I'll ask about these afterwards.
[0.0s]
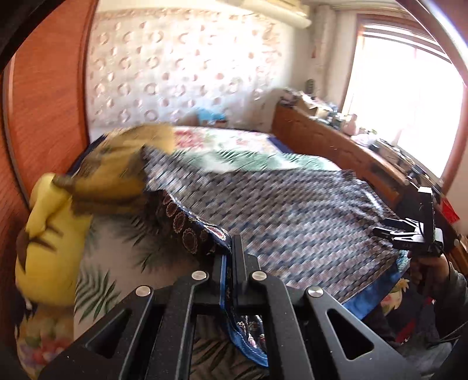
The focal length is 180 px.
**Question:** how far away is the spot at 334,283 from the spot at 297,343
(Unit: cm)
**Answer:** 21.0

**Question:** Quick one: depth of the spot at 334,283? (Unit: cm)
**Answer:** 19.3

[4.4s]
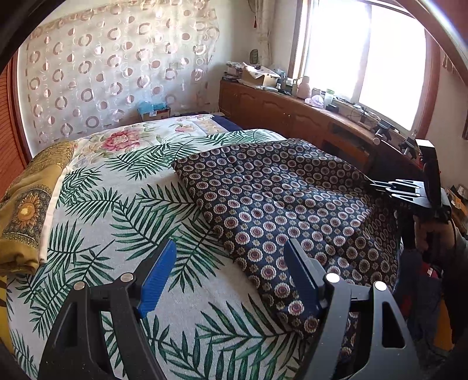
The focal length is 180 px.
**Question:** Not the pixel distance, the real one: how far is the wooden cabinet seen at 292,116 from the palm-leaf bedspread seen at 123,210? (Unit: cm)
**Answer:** 144.3

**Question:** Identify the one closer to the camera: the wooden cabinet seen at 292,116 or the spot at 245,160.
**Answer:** spot at 245,160

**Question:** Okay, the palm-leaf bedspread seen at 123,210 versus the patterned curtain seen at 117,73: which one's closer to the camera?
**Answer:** palm-leaf bedspread

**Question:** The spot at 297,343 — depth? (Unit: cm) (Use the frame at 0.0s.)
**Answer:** 3.9

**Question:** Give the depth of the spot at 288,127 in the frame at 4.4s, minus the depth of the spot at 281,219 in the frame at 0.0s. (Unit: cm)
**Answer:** 110.7

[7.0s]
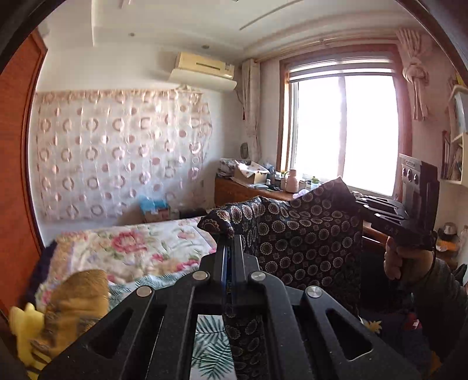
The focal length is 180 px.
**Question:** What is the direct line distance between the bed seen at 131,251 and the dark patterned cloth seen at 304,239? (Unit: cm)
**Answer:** 114.6

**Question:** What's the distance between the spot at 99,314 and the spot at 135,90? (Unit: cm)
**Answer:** 208.3

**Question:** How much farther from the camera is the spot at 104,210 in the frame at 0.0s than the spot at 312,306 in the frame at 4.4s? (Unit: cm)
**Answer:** 14.7

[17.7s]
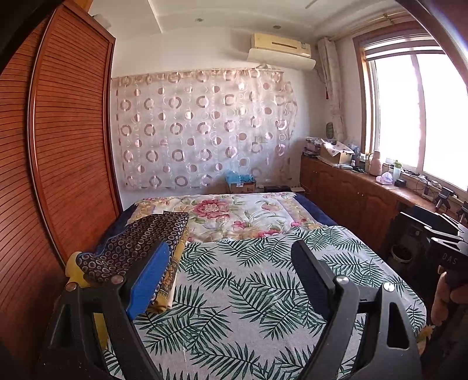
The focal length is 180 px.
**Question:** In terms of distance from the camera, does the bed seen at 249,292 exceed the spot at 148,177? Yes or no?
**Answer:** no

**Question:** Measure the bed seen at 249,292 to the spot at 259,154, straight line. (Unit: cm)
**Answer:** 197.3

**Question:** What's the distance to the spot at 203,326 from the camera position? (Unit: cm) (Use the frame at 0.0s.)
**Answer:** 14.2

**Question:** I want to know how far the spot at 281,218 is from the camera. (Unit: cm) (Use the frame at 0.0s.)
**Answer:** 28.1

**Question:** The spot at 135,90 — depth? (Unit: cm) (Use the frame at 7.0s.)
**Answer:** 155.1

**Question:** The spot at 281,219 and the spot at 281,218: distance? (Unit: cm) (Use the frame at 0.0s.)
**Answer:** 0.4

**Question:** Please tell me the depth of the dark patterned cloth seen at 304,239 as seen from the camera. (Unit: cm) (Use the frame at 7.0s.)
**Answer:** 17.6

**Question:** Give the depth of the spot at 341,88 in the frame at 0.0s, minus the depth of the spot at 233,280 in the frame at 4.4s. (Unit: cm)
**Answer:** 134.3

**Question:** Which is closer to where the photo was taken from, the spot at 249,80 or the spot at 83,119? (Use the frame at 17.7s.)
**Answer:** spot at 83,119

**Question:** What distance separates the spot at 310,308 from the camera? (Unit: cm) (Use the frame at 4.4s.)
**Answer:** 6.4

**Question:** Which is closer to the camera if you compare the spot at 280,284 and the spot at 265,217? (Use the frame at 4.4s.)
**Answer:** spot at 280,284

